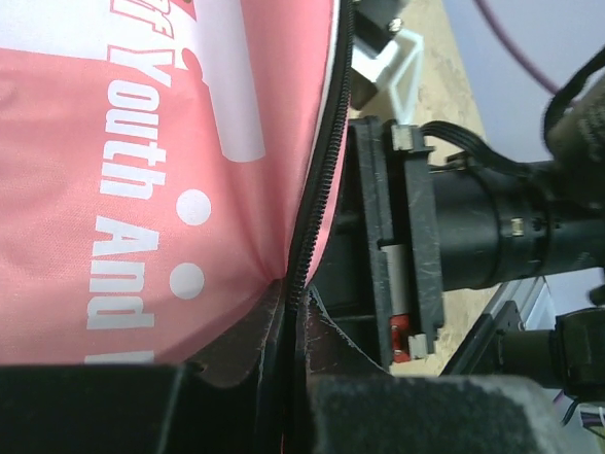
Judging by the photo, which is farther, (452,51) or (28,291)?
(452,51)

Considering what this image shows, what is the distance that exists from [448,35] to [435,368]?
49.8cm

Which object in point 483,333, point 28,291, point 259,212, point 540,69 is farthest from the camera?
point 540,69

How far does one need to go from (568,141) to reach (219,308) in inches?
5.57

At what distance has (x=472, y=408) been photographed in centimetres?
3.2

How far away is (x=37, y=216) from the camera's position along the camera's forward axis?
113 mm

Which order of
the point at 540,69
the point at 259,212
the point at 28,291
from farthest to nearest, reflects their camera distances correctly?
the point at 540,69 > the point at 259,212 > the point at 28,291

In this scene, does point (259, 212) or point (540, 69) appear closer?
point (259, 212)

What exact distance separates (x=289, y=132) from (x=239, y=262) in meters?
0.044

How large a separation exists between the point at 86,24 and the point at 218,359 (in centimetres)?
11.5

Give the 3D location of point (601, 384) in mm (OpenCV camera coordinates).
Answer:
(272, 143, 350)

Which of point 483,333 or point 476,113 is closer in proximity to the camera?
point 483,333

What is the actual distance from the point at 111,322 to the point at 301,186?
6.7cm

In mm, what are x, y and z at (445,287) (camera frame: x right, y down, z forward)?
(62, 27, 173)

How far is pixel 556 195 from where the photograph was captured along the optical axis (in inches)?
6.61

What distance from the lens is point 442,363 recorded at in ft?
1.255

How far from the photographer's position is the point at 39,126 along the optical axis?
0.117 metres

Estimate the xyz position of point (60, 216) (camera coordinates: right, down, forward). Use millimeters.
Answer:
(-69, -3, 115)

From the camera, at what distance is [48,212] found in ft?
0.374

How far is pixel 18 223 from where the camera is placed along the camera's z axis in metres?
0.110

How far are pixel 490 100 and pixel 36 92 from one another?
2.203 ft

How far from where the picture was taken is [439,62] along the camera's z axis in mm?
553

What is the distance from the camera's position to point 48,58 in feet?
0.402
